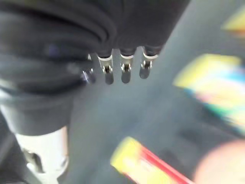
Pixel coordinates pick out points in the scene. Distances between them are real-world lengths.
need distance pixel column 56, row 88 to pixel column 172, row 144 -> about 42.3 cm
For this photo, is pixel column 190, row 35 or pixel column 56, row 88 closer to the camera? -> pixel column 56, row 88
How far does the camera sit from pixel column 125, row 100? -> about 40.7 cm
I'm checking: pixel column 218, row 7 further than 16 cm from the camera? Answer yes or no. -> yes
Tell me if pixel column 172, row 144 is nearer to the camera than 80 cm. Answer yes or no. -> yes
